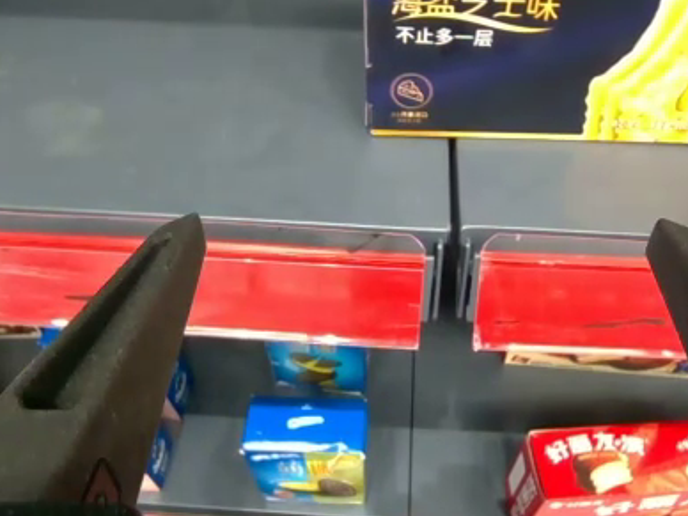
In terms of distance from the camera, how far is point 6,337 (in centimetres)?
64.9

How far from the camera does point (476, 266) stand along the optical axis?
208 mm

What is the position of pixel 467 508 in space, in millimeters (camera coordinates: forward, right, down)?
(534, 115, 233)

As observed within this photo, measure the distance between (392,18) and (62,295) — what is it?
0.539 feet

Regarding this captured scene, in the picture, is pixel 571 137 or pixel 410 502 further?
pixel 410 502

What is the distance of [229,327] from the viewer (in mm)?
231

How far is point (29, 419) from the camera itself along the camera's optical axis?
0.076 meters

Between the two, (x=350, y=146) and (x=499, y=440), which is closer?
(x=350, y=146)

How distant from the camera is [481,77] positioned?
0.222 metres

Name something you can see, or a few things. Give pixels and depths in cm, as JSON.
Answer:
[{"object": "cracker box", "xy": [603, 32], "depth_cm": 20.3}]

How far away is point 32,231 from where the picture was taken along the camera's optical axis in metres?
0.231

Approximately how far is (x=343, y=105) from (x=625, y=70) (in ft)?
0.386

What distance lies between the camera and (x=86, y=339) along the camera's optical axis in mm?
89

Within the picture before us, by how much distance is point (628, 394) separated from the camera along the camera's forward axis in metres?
0.582

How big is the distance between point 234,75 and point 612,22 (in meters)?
0.167

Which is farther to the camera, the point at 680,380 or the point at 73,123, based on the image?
the point at 680,380

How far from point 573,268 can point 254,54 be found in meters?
0.185

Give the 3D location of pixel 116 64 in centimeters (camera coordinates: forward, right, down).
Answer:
(28.9, -11.0, -9.4)
